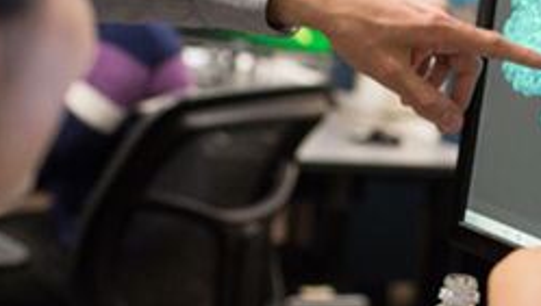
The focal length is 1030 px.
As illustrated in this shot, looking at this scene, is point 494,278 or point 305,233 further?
point 305,233

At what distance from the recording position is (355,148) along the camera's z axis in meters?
2.26

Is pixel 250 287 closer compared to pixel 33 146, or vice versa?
pixel 33 146

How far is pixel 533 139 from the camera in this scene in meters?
0.84

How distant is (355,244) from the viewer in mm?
2698

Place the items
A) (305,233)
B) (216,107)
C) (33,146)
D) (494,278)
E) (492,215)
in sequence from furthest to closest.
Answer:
1. (305,233)
2. (216,107)
3. (492,215)
4. (494,278)
5. (33,146)

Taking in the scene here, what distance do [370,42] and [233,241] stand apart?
886 mm

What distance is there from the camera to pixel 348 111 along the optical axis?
8.65ft

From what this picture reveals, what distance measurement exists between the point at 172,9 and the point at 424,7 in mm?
300

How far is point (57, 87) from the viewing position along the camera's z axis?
0.51 meters

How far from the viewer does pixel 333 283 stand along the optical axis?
2.50m

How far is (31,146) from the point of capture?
516 mm

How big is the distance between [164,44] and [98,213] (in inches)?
17.6

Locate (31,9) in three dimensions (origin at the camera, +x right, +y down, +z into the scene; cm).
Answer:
(-11, -6, 48)

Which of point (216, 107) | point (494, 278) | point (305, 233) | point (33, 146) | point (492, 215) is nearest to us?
point (33, 146)

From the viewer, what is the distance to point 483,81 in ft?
2.87

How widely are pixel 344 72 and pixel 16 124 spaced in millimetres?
2424

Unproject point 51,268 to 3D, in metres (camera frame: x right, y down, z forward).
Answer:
(-0.36, 0.19, 1.81)

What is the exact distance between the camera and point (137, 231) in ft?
5.40

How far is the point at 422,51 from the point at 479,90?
0.08 metres

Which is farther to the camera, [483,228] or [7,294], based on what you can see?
[7,294]

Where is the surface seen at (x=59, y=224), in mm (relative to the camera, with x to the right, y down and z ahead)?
(-372, 127, 1927)

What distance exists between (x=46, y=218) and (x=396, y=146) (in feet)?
2.48
